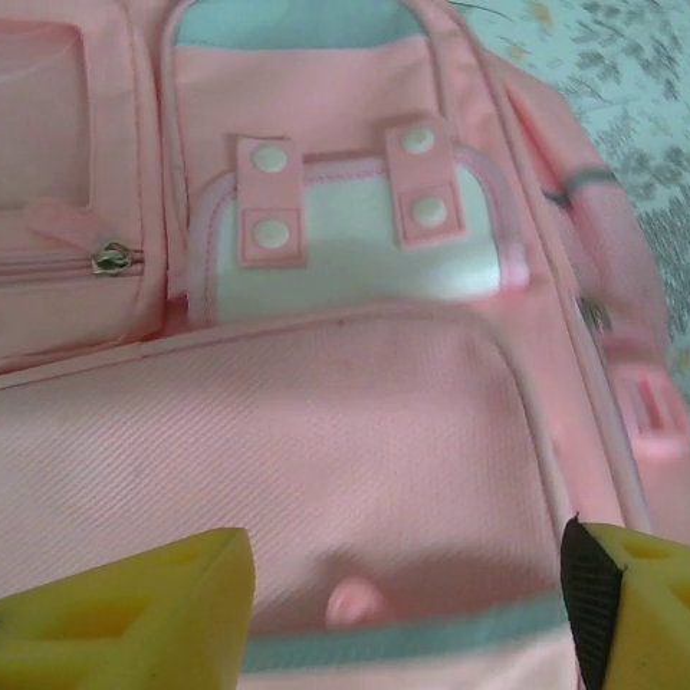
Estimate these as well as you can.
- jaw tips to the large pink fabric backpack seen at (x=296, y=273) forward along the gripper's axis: 12.4 centimetres
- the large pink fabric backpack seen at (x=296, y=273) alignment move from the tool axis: left 4.0 centimetres; up 0.7 centimetres
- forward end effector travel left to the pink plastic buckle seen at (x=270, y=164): 15.4 centimetres
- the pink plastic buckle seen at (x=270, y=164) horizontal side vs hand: left
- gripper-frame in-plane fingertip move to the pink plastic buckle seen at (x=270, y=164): left 5.3 centimetres; up 4.1 centimetres
